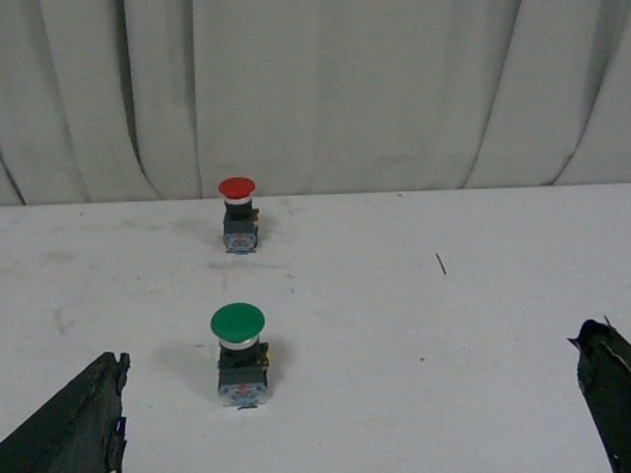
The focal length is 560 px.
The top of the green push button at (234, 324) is 7.7 centimeters above the work surface.
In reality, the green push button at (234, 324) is 3.6 centimeters wide.
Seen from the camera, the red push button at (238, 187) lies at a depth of 58.1 centimeters.
